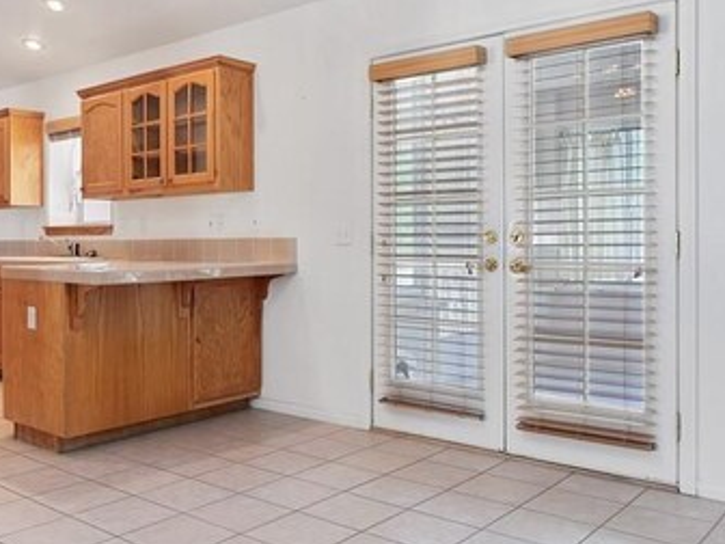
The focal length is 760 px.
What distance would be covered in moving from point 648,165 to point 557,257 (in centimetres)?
57

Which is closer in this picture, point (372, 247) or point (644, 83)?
point (644, 83)

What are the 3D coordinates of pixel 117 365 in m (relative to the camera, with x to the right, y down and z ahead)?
(-1.31, 0.50, 3.96)

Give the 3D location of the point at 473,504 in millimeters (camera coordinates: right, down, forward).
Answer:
(443, 953, 3296)

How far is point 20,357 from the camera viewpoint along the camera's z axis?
3916 millimetres

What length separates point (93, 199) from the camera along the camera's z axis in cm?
573

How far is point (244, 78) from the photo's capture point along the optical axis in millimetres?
4766

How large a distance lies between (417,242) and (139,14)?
2450mm

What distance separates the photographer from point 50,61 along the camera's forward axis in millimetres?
5894

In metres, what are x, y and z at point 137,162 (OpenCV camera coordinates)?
(-1.56, -0.75, 5.09)

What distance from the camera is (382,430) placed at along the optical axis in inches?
173

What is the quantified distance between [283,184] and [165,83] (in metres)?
1.06

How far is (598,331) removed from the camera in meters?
3.67

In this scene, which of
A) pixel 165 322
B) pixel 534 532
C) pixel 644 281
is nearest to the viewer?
pixel 534 532

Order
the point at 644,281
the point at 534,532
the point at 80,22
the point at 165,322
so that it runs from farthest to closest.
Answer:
1. the point at 80,22
2. the point at 165,322
3. the point at 644,281
4. the point at 534,532

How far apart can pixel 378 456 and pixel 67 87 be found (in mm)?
4140

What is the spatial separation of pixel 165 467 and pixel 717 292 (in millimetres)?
2565

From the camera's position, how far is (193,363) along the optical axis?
14.4 feet

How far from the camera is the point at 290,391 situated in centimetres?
477

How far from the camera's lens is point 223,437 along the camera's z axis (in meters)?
4.24

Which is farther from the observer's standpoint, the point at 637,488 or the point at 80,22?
the point at 80,22

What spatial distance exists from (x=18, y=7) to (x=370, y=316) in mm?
3265

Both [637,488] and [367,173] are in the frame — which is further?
[367,173]
